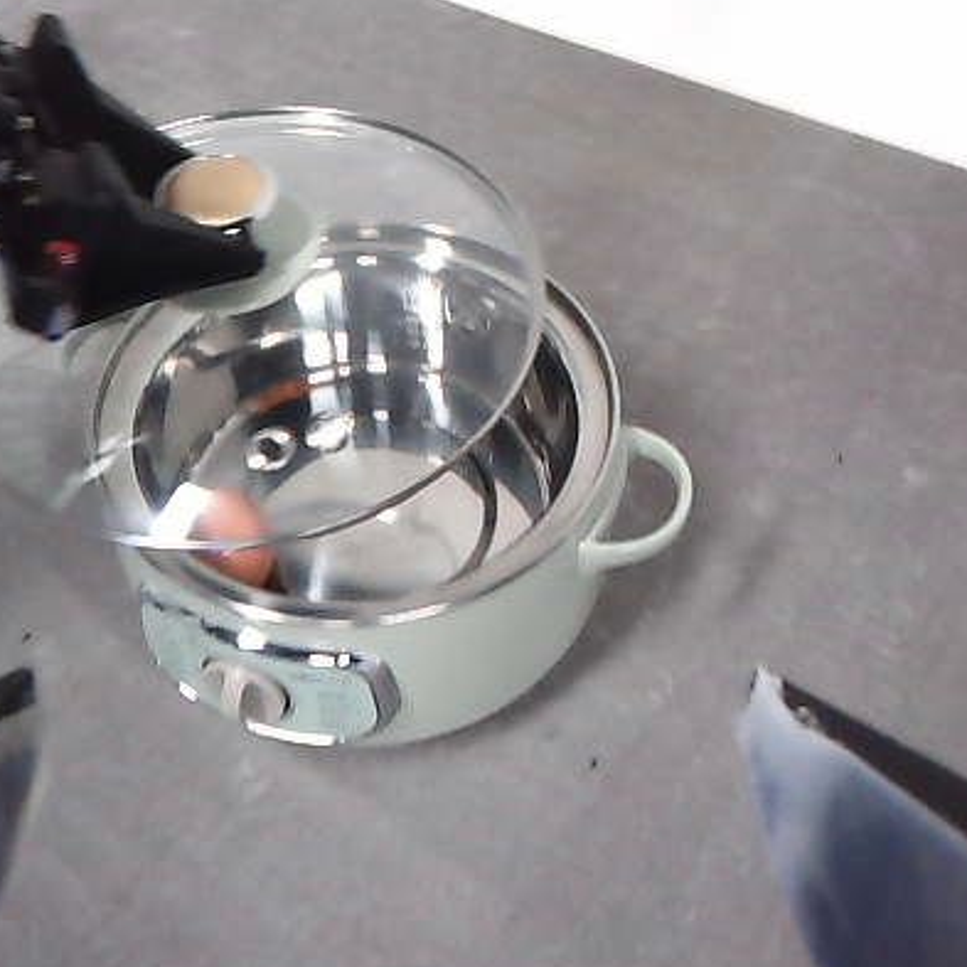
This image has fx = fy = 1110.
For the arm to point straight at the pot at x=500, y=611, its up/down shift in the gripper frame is 140 mm down.
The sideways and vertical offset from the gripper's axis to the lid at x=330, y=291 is 32 mm to the left and 40 mm down.
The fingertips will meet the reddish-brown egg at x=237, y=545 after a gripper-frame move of 67 mm to the left, 124 mm down and 318 mm forward.
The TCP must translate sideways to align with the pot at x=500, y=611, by 44 mm to the right.
